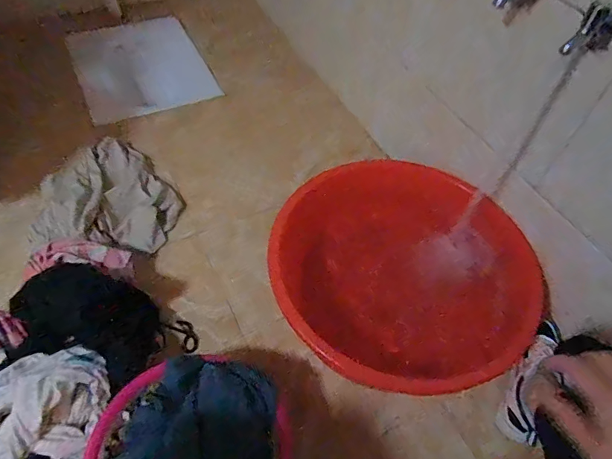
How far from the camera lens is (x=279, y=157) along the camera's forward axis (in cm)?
127.8

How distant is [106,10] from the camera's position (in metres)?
1.586

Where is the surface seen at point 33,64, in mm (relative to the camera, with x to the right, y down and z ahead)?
(-776, -470, 1201)

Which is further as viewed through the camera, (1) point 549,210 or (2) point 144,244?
(2) point 144,244

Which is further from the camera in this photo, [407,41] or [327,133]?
[327,133]

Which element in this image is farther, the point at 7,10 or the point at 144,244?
the point at 7,10

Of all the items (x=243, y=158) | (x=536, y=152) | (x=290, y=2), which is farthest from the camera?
(x=290, y=2)

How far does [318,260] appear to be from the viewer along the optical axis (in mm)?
872

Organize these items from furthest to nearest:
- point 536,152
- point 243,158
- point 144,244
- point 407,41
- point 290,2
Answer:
point 290,2
point 243,158
point 407,41
point 144,244
point 536,152

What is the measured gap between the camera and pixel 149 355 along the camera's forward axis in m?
0.842

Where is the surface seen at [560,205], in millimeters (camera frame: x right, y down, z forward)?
(494, -47, 818)

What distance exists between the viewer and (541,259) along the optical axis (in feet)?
2.876

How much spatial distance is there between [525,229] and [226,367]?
66.7 centimetres

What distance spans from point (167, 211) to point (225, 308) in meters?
0.307

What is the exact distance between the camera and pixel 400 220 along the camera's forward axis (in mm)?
951

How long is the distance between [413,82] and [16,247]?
1054 millimetres

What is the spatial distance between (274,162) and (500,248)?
2.222 ft

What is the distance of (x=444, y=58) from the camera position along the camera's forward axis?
0.980 meters

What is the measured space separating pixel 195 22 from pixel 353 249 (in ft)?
3.938

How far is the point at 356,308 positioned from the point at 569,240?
0.436 m

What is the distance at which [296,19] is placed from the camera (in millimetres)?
1487

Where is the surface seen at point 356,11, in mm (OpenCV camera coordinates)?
(153, -662, 1280)

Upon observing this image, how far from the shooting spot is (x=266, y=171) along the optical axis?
1.259 m
